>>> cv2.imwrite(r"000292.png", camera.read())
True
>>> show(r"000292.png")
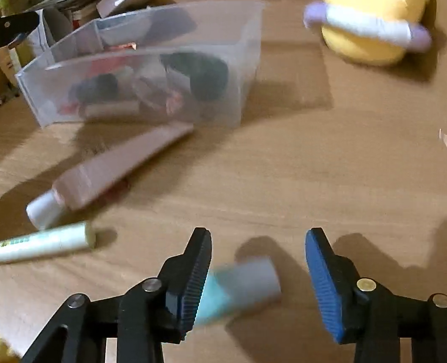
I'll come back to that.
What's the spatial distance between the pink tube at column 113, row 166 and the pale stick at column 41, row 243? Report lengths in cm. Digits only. 7.8
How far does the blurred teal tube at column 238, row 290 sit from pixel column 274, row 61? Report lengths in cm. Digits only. 26.8
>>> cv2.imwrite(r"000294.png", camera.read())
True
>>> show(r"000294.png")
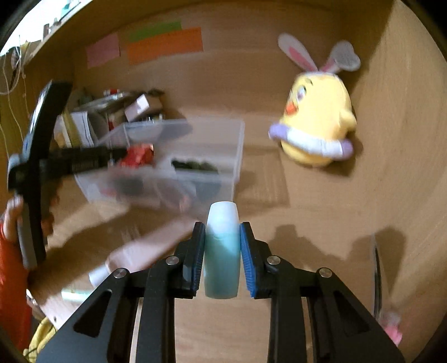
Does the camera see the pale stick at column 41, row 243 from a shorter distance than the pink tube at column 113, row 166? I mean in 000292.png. Yes.
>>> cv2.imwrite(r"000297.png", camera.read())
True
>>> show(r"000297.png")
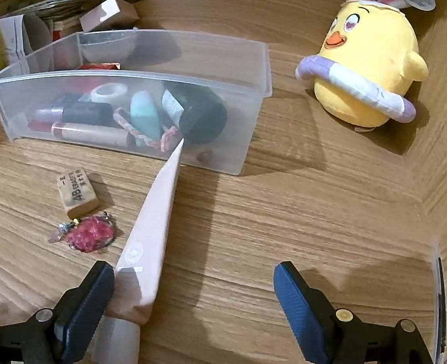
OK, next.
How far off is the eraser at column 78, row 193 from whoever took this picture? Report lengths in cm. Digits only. 14.4
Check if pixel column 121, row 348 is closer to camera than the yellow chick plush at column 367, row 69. Yes.
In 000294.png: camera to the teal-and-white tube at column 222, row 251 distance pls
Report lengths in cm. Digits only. 10.4
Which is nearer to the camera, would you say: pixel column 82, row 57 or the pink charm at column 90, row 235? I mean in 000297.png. pink charm at column 90, row 235
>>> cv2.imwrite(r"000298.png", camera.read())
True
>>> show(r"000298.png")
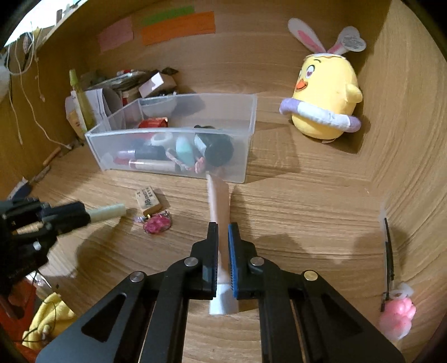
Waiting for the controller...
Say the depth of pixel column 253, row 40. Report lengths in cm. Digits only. 28.5
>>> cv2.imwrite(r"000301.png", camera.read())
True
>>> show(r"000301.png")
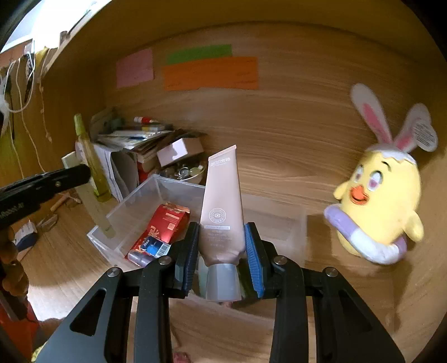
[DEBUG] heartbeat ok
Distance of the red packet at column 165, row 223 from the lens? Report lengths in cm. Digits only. 26.8
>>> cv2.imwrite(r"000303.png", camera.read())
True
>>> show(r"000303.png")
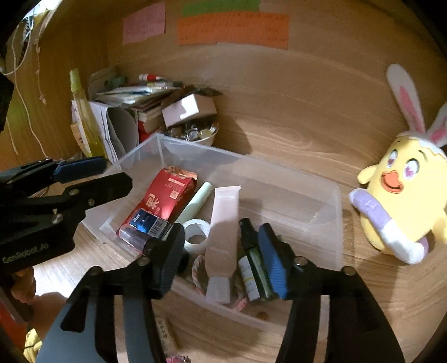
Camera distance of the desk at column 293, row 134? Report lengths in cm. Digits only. 27.6
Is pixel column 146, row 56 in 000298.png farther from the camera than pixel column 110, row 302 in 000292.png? Yes.
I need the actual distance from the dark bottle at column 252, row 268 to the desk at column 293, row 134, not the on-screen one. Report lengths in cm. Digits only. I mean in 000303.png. 23.6
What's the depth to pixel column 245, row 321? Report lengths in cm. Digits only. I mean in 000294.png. 12.0
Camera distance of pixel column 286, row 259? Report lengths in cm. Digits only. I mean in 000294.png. 16.8
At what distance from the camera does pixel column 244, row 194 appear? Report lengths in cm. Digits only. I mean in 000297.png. 17.9
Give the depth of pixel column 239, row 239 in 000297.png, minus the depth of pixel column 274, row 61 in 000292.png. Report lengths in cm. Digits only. -14.0
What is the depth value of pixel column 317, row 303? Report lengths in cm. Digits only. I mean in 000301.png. 5.7
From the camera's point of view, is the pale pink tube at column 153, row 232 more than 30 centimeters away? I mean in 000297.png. No.
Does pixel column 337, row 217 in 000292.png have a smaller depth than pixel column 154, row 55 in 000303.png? Yes.
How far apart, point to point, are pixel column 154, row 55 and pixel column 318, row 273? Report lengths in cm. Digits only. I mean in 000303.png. 43.2
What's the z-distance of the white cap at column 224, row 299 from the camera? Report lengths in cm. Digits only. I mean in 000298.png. 10.3
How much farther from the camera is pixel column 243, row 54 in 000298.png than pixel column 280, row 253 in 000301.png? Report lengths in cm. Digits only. 7.4
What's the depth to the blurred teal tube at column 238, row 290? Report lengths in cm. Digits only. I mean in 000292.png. 12.0
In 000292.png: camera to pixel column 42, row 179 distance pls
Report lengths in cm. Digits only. 20.4
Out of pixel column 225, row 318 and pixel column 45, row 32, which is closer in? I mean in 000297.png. pixel column 225, row 318
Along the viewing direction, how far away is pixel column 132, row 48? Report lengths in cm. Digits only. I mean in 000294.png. 30.2
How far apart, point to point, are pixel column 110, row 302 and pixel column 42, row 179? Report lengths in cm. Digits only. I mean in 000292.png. 18.8
